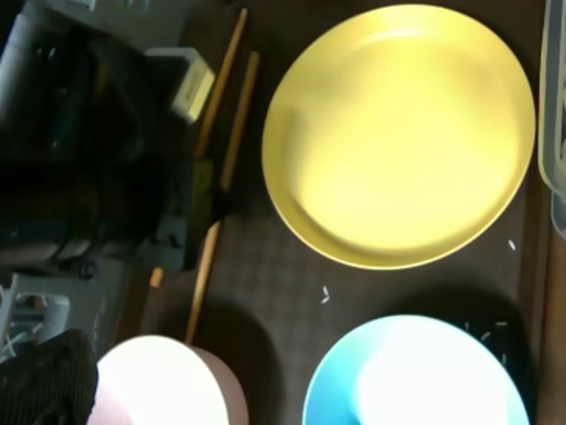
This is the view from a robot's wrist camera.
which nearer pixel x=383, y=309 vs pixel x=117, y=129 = pixel x=117, y=129
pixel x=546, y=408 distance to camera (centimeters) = 26.8
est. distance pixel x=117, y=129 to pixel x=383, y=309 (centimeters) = 19.0
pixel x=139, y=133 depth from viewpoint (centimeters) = 27.6
